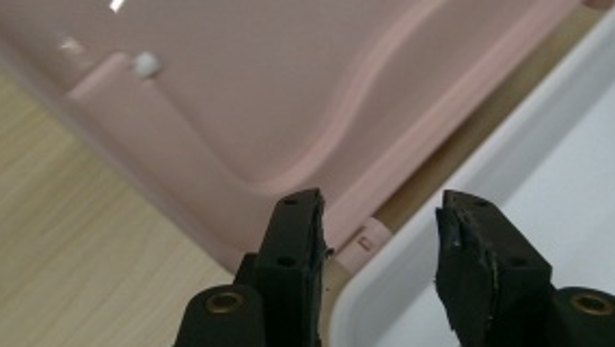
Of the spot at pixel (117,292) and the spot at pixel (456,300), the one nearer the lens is the spot at pixel (456,300).
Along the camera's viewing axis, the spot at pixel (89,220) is 12.7 in out.
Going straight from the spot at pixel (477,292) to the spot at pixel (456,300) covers 0.4 in.
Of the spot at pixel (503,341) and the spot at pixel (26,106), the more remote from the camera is the spot at pixel (26,106).
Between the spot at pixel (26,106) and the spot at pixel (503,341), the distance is 15.2 in.
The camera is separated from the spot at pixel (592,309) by 2.6 in.
